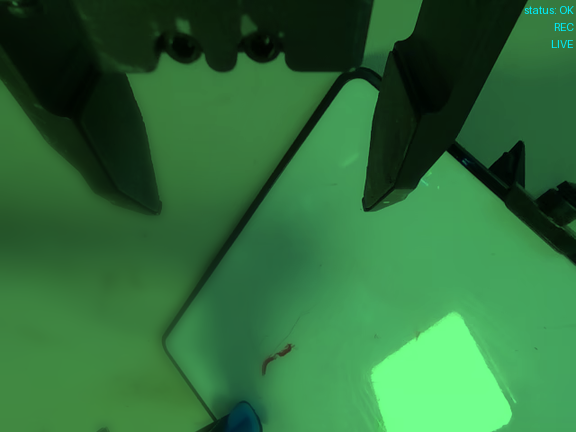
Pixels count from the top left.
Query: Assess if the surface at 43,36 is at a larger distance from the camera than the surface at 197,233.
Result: No.
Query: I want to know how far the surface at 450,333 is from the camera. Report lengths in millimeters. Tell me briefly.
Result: 187 mm from the camera.
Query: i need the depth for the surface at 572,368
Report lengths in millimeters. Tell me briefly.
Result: Looks like 162 mm.
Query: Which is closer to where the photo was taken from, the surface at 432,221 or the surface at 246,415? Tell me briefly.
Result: Pretty sure it's the surface at 432,221.
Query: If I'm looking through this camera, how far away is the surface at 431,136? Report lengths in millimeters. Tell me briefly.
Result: 78 mm.
